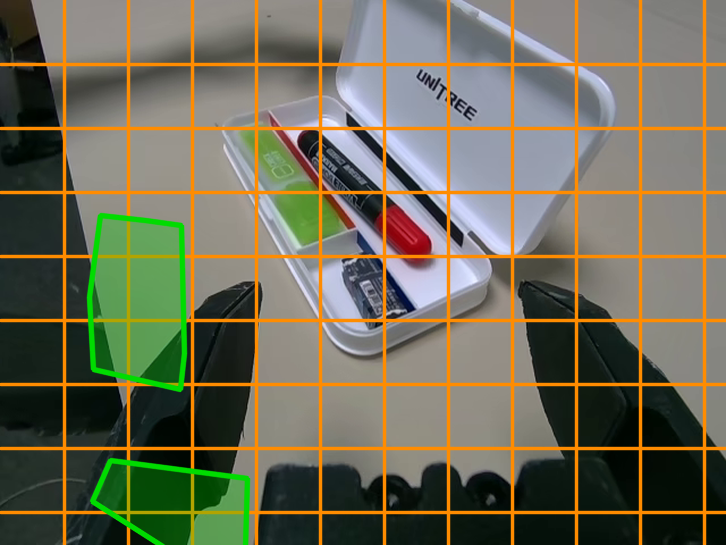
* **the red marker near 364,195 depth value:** 25 centimetres
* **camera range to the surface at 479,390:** 19 centimetres
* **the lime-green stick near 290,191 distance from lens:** 25 centimetres
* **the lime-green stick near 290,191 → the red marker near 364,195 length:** 4 centimetres
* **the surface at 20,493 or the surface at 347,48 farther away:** the surface at 20,493
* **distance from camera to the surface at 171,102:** 33 centimetres
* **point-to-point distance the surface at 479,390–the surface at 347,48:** 24 centimetres
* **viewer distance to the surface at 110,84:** 35 centimetres
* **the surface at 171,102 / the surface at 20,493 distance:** 95 centimetres
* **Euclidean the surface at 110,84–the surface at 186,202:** 17 centimetres
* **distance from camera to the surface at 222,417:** 9 centimetres
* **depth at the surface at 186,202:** 26 centimetres
